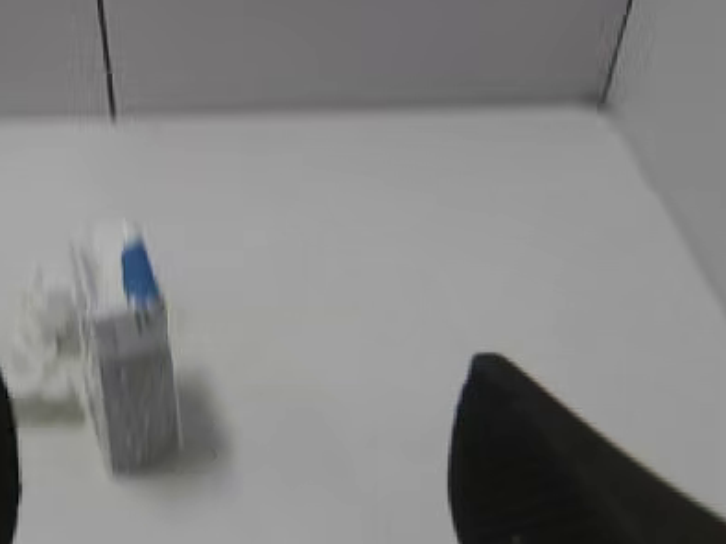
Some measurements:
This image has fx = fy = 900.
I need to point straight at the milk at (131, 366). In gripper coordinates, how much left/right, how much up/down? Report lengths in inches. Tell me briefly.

Move 1.8 in to the left and 5.8 in down.

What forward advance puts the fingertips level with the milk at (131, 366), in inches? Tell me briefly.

Looks like 10.0 in.

